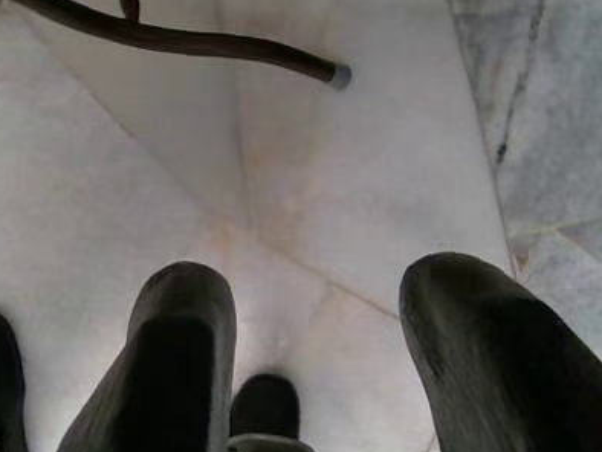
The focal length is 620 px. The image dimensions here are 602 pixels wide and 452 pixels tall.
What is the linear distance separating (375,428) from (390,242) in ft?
0.628

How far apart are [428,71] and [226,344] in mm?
645

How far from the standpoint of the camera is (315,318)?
0.640m

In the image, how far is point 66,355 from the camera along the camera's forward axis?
620 millimetres

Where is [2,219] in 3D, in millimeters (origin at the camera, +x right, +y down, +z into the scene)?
(-317, -8, 631)

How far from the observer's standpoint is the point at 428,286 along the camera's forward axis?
9.5 centimetres

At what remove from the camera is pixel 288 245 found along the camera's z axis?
2.125 ft

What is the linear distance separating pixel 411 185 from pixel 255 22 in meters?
0.243

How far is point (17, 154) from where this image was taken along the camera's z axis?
640mm

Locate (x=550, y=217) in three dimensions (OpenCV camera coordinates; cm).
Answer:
(26.0, -0.8, 67.7)

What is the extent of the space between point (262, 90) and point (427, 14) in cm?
19.7

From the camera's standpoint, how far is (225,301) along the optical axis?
0.311 feet

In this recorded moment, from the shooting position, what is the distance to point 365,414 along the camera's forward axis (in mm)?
631

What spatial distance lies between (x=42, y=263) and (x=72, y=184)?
90mm

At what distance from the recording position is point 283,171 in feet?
2.158

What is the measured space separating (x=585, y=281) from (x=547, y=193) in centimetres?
10.0

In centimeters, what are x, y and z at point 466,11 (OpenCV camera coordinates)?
(17.7, -23.1, 70.0)

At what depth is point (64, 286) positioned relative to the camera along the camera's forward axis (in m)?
0.627
